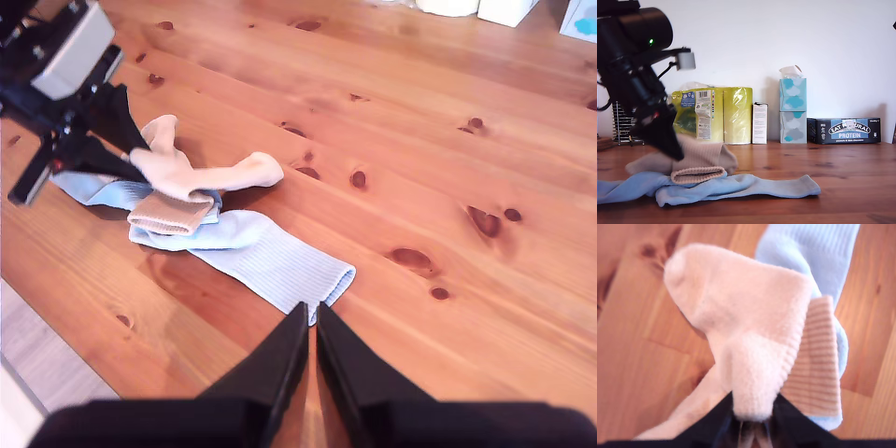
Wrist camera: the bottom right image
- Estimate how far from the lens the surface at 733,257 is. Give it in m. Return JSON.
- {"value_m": 0.156}
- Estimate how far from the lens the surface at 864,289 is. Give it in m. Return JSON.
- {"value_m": 0.179}
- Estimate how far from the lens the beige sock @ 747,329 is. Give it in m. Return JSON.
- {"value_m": 0.125}
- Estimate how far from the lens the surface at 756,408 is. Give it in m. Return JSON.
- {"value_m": 0.094}
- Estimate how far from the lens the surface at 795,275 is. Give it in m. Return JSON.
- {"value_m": 0.127}
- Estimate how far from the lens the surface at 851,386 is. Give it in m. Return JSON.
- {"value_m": 0.170}
